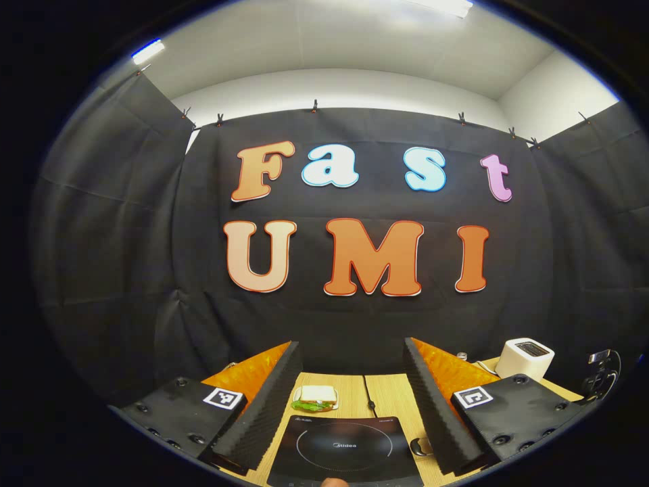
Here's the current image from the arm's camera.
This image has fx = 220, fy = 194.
Give an estimate of the distance between the sandwich at (316, 398) and the wooden table at (388, 400).
23.1 cm
Which of the wooden table at (388, 400) and the surface at (341, 383) is at the greater distance from the camera?
the surface at (341, 383)
How much larger is the depth of the surface at (293, 97) than that of the surface at (392, 241)?
32.5 cm
How far do you reckon the surface at (341, 383) is from the surface at (293, 97)?
169.9 cm
How far is the surface at (230, 152) from the surface at (423, 174)?
90.2 cm
Compute the depth of the surface at (253, 222) in camera coordinates.
81.3 cm
Which has the larger distance to the camera, the surface at (372, 188) or the sandwich at (316, 398)?
the surface at (372, 188)
